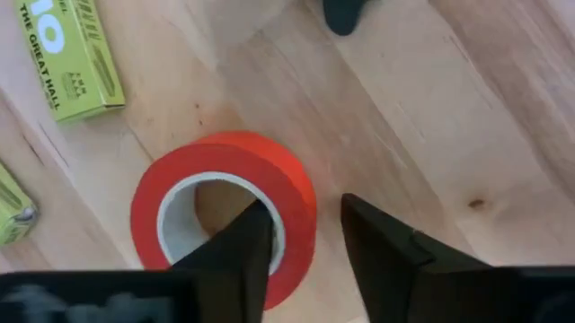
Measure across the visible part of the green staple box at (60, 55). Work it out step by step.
Actual size ≈ 2.8 cm
Opposite edges: (35, 64), (106, 40)
Size in pixels = √((106 - 35)² + (64 - 40)²) = 75 px
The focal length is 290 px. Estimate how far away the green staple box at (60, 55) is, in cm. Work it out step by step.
Distance = focal length × actual size / size in pixels = 290 × 2.8 / 75 = 10.8 cm
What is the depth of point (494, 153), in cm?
9.4
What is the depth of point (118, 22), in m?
0.116
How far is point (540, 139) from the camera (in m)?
0.090
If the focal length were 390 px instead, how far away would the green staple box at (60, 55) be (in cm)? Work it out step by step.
Distance = focal length × actual size / size in pixels = 390 × 2.8 / 75 = 14.6 cm
